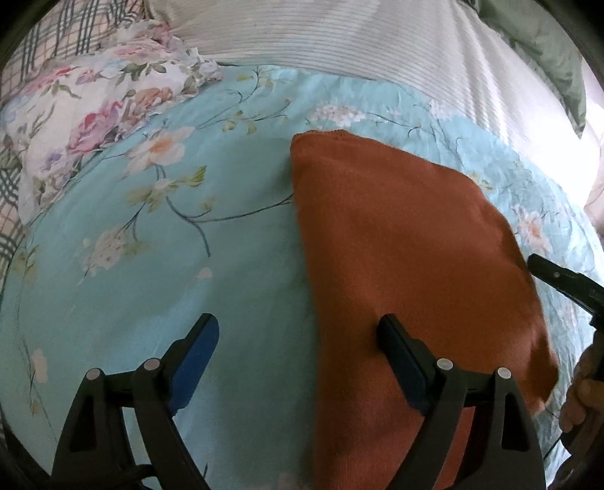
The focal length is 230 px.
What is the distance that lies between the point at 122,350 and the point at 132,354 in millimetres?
10

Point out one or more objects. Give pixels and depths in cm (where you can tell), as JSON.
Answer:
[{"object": "light blue floral bedsheet", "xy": [158, 264], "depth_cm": 15.6}, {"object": "rust-orange knitted garment", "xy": [408, 241], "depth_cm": 14.2}, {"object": "pink-and-white floral pillow", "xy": [94, 109]}, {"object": "white ribbed cover", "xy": [339, 34]}]

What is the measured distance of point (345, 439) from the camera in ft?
0.263

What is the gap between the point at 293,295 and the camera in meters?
0.153

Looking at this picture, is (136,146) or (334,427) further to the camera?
(136,146)

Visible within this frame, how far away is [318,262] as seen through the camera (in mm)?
132

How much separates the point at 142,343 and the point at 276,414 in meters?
0.099

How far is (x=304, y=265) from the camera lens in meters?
0.167

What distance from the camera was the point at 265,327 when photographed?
0.460 ft

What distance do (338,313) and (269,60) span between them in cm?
46.7

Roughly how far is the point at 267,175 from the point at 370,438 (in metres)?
0.218

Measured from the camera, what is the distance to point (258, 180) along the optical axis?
209 millimetres

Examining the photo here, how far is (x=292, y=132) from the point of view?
0.249 metres

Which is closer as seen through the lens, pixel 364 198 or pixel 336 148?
pixel 364 198

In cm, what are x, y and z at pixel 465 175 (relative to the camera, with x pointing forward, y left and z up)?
(20.4, -19.2, 8.8)

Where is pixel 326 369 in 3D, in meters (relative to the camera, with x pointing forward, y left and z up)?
(0.103, -0.014, -0.057)

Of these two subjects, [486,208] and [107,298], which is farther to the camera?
[486,208]

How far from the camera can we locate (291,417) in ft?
0.362
